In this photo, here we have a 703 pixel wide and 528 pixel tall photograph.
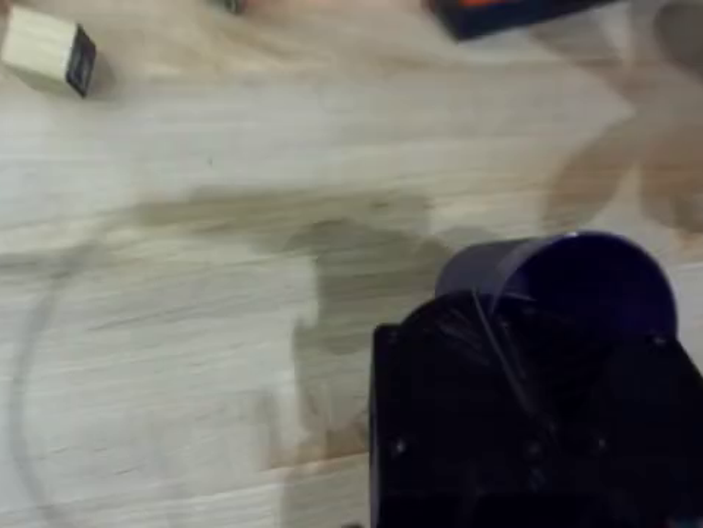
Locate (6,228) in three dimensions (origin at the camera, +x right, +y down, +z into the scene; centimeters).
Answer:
(-18.6, -1.9, 29.1)

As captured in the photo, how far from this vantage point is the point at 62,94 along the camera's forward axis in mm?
297

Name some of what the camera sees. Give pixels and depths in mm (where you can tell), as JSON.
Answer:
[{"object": "dark blue cup", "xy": [563, 279]}, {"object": "small wooden block", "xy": [50, 47], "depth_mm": 268}]

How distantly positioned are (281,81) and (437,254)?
13.9cm

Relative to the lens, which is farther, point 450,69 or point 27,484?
point 450,69

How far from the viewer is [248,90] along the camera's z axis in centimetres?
31.3

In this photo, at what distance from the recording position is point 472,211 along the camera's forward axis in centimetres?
33.2

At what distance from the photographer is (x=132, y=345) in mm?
299

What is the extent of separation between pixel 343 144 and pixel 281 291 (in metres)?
0.095

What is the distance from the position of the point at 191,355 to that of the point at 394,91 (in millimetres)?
197

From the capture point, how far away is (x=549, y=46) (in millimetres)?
343

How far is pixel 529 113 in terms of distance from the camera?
34.0 centimetres

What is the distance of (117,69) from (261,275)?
0.458ft

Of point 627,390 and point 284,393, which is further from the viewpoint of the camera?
point 284,393

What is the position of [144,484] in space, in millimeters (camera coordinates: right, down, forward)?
(-115, 123, 297)

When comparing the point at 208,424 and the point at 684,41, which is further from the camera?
the point at 684,41

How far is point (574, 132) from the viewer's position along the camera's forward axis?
344 millimetres

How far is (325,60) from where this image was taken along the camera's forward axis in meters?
0.320
